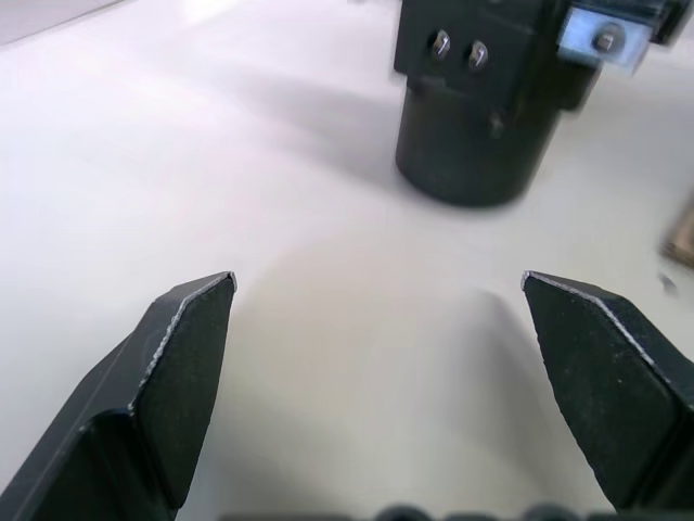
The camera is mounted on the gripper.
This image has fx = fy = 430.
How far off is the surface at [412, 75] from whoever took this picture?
around 4.2 inches
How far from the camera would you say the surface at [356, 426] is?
around 3.5 inches
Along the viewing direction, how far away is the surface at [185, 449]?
around 2.8 inches
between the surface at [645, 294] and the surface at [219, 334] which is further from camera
the surface at [645, 294]
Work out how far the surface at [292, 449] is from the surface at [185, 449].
around 0.9 inches
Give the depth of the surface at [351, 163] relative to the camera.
around 6.1 inches
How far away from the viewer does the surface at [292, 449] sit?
around 3.3 inches
